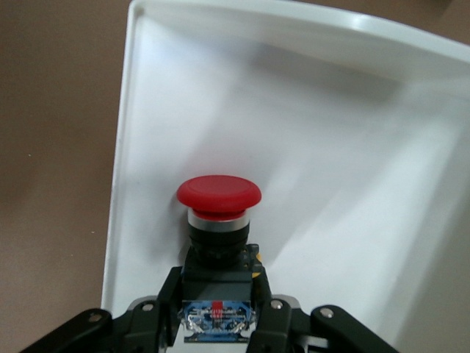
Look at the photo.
how wide would u say the red button at <216, 196> is
1.5 inches
What's the camera depth reading for the red button at <216, 196>?
5.0 inches
